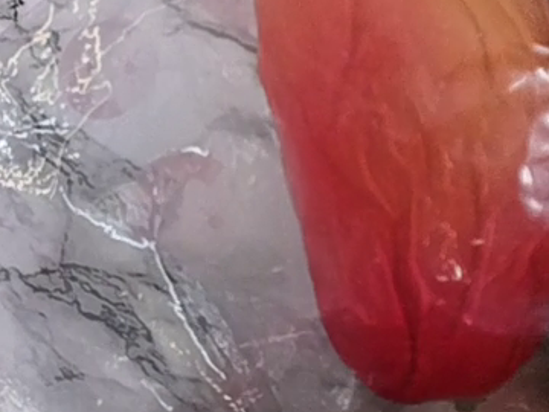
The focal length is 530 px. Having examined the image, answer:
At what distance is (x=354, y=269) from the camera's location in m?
0.072

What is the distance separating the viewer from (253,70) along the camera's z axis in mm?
118

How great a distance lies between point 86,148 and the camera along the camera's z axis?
0.121 m

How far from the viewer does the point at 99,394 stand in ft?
0.367

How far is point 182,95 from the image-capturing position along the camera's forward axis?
4.69 inches

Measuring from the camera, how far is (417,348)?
0.224 ft

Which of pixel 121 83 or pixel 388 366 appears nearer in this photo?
pixel 388 366

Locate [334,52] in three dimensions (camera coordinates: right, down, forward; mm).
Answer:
(9, -21, 72)

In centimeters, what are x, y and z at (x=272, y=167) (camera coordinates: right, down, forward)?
(0.0, -0.8, 11.4)

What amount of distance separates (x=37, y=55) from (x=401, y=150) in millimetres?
105

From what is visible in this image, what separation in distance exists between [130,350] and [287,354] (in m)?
0.035

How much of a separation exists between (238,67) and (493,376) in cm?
8.5

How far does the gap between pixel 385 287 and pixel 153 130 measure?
0.072m

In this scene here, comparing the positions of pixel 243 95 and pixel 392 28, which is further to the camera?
pixel 243 95

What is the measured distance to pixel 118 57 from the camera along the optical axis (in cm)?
12.3

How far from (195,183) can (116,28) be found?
0.153ft

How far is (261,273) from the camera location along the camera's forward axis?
111 millimetres

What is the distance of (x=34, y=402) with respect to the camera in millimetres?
113

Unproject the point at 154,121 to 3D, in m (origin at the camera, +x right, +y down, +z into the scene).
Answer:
(-0.028, -0.020, 0.119)

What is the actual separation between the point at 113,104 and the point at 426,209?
0.084 meters

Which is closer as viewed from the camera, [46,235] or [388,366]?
[388,366]
